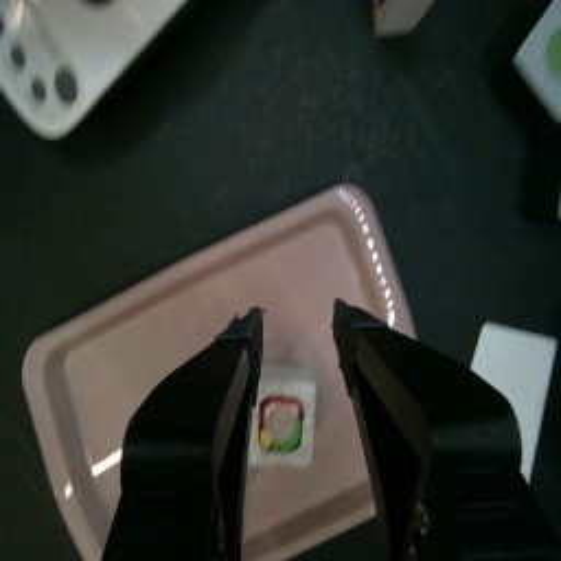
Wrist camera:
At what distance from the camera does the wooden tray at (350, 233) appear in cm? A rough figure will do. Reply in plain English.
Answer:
The camera can't see the wooden tray from here.
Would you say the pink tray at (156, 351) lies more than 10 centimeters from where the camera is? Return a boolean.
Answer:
true
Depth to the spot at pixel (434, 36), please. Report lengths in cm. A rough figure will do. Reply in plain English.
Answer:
22 centimeters or so.
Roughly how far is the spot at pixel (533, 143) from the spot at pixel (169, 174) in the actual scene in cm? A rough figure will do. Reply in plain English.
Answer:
Approximately 24 centimeters.
